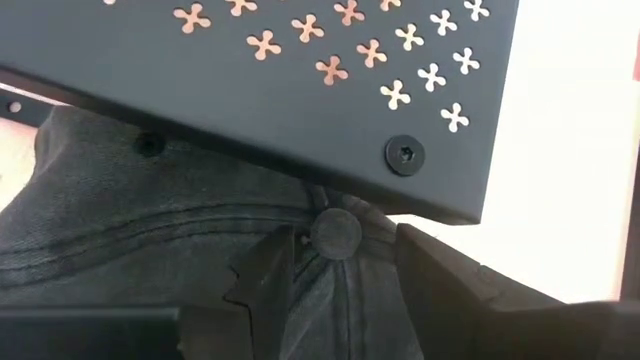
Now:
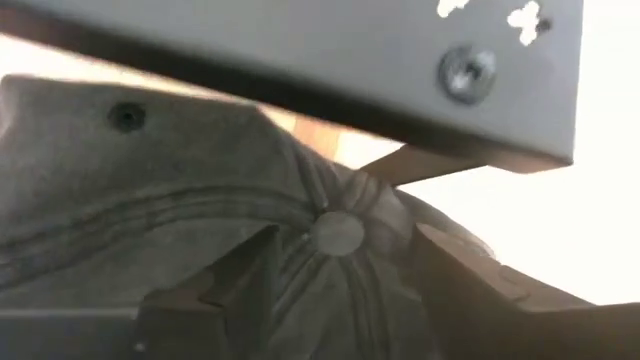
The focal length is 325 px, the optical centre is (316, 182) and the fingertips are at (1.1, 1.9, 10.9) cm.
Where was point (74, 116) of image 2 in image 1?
[108, 142]
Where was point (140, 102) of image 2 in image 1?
[160, 132]
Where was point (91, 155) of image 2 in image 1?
[121, 174]
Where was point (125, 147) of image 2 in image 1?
[148, 169]
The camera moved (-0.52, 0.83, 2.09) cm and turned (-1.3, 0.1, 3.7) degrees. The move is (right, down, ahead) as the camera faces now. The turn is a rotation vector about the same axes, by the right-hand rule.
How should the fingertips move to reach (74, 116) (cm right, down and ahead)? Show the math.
In image 1: (108, 142)
Lens distortion: small
Corrected for the turn = (108, 142) rotated by (1.3, -0.1, -3.7) degrees = (104, 148)
Parallax in y = 148 - 116 = 32 px
Pixels from centre = 148 - 182 = -34 px
Depth = (focal length * move down - pixels from centre * move ahead) / parallax = (325 * 0.83 - (-34) * 2.09) / 32 = (269.75 - (-71.06)) / 32 = 340.81 / 32 = 10.7 cm
Right of the camera = (x - centre x) * depth / focal length = (74 - 316) * 10.7 / 325 = -8.0 cm
Down from the camera = (y - centre y) * depth / focal length = (116 - 182) * 10.7 / 325 = -2.2 cm
From the fingertips = (right, down, depth) - fingertips = (-8.0, -2.2, 10.7) - (1.1, 1.9, 10.9) = (-9.1, -4.1, -0.2) cm
Between the fingers? no
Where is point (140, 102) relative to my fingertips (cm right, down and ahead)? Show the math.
In image 1: (160, 132)
Lens distortion: small
Corrected for the turn = (160, 132) rotated by (1.3, -0.1, -3.7) degrees = (156, 135)
Parallax in y = 135 - 102 = 33 px
Pixels from centre = 135 - 182 = -47 px
Depth = (focal length * move down - pixels from centre * move ahead) / parallax = (325 * 0.83 - (-47) * 2.09) / 33 = (269.75 - (-98.23)) / 33 = 367.98 / 33 = 11.2 cm
Right of the camera = (x - centre x) * depth / focal length = (140 - 316) * 11.2 / 325 = -6.1 cm
Down from the camera = (y - centre y) * depth / focal length = (102 - 182) * 11.2 / 325 = -2.8 cm
From the fingertips = (right, down, depth) - fingertips = (-6.1, -2.8, 11.2) - (1.1, 1.9, 10.9) = (-7.2, -4.7, 0.3) cm
Between the fingers? no
